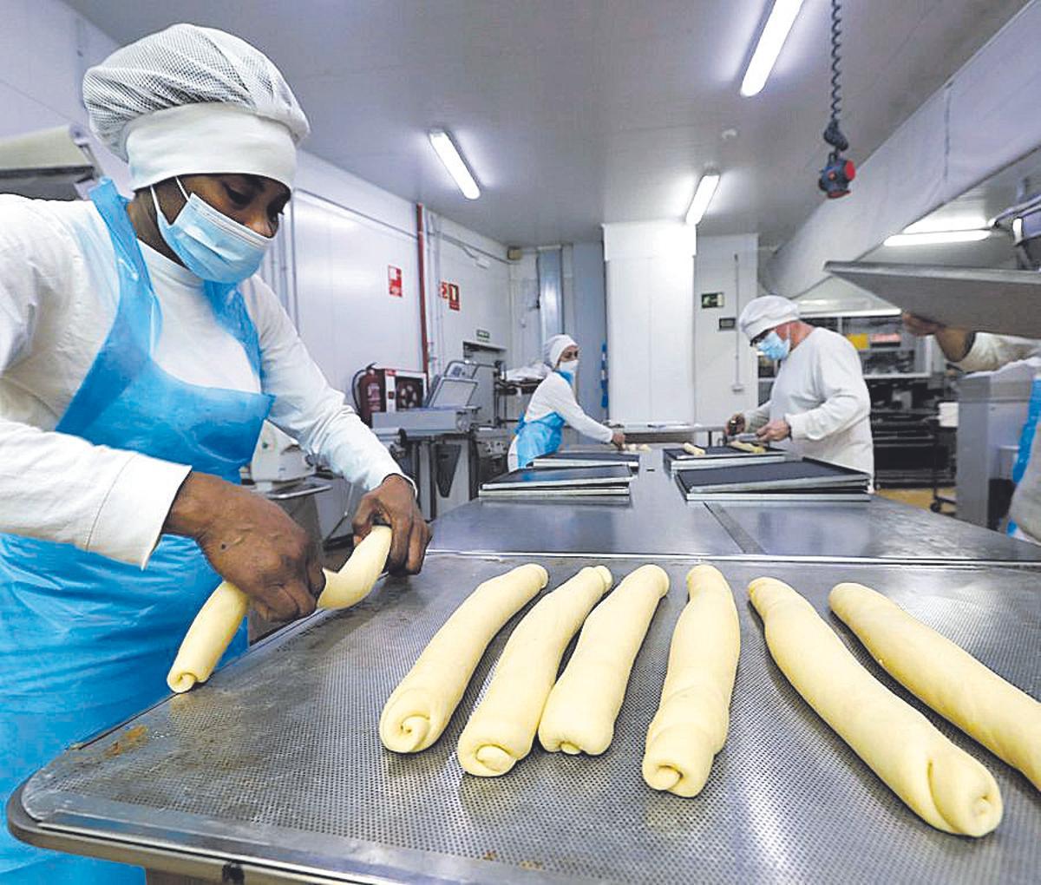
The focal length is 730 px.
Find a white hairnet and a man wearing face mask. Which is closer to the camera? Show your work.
White hairnet: pixel (187, 84), depth ≈ 93.7 cm
Man wearing face mask: pixel (808, 389), depth ≈ 261.8 cm
Depths: 93.7 < 261.8
Closer: white hairnet
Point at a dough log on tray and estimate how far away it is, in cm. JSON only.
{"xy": [875, 717], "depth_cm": 65.5}
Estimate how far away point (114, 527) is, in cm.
73.7
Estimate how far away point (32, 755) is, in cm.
87.3
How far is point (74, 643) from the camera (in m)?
0.88
